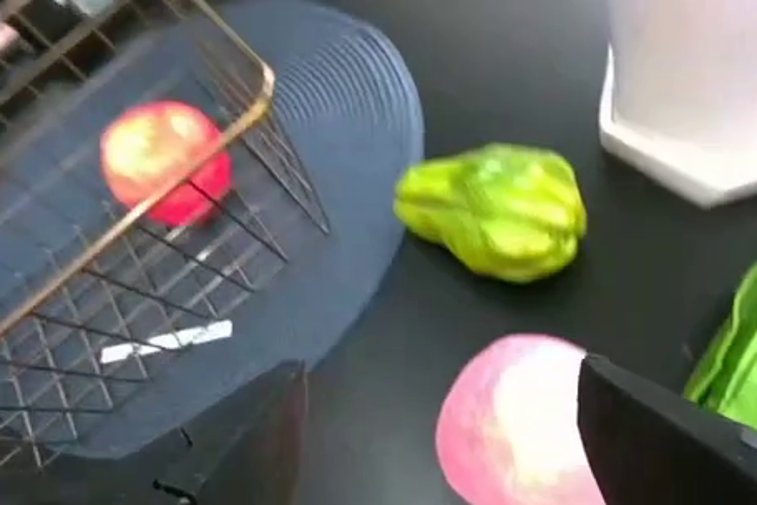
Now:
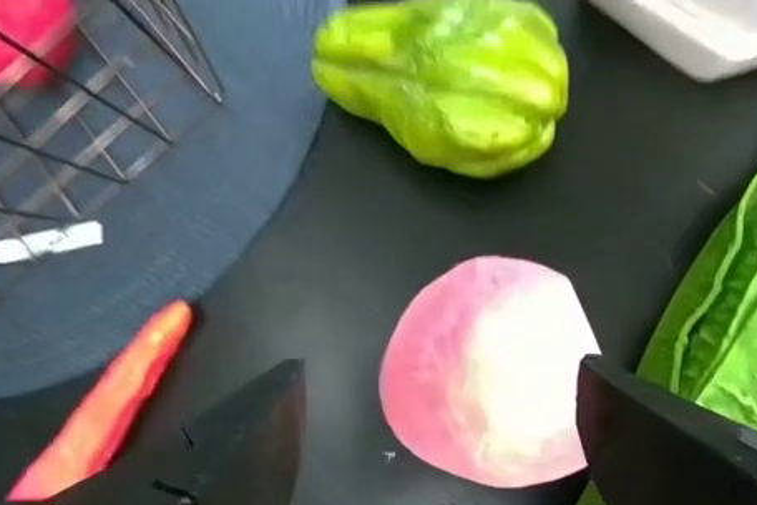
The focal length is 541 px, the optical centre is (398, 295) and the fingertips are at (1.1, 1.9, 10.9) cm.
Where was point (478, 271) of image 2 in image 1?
[511, 343]
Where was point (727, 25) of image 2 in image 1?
[715, 165]
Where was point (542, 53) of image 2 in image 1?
[556, 186]
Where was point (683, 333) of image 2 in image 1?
[692, 397]
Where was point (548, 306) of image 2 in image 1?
[563, 366]
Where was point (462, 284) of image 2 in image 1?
[497, 353]
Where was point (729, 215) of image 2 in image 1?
[732, 307]
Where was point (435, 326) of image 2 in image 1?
[476, 385]
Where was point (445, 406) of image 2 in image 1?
[482, 446]
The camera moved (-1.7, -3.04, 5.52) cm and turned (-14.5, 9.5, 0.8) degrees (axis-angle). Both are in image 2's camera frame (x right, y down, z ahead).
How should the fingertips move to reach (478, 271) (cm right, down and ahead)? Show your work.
Match in image 1: (511, 343)
Lens distortion: small
Corrected for the turn = (511, 343) rotated by (14.5, -9.5, -0.8) degrees = (420, 204)
Parallax in y = 204 - 271 = -67 px
Pixels from centre = 204 - 295 = -91 px
Depth = (focal length * move down - pixels from centre * move ahead) / parallax = (541 * (-3.04) - (-91) * 5.52) / (-67) = (-1644.64 - (-502.32)) / (-67) = -1142.32 / (-67) = 17.0 cm
Right of the camera = (x - centre x) * depth / focal length = (478 - 398) * 17.0 / 541 = 2.5 cm
Down from the camera = (y - centre y) * depth / focal length = (271 - 295) * 17.0 / 541 = -0.8 cm
From the fingertips = (right, down, depth) - fingertips = (2.5, -0.8, 17.0) - (1.1, 1.9, 10.9) = (1.4, -2.7, 6.1) cm
If I closed now, would that point be between the fingertips? no
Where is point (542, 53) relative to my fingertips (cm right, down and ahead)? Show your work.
Match in image 1: (556, 186)
Lens distortion: small
Corrected for the turn = (556, 186) rotated by (14.5, -9.5, -0.8) degrees = (469, 37)
Parallax in x = 469 - 542 = -73 px
Pixels from centre = 469 - 398 = 71 px
Depth = (focal length * move right - pixels from centre * move ahead) / parallax = (541 * (-1.7) - 71 * 5.52) / (-73) = (-919.7 - 391.92) / (-73) = -1311.62 / (-73) = 18.0 cm
Right of the camera = (x - centre x) * depth / focal length = (542 - 398) * 18.0 / 541 = 4.8 cm
Down from the camera = (y - centre y) * depth / focal length = (53 - 295) * 18.0 / 541 = -8.1 cm
From the fingertips = (right, down, depth) - fingertips = (4.8, -8.1, 18.0) - (1.1, 1.9, 10.9) = (3.7, -10.0, 7.1) cm
If I closed now, would that point be between the fingertips? no
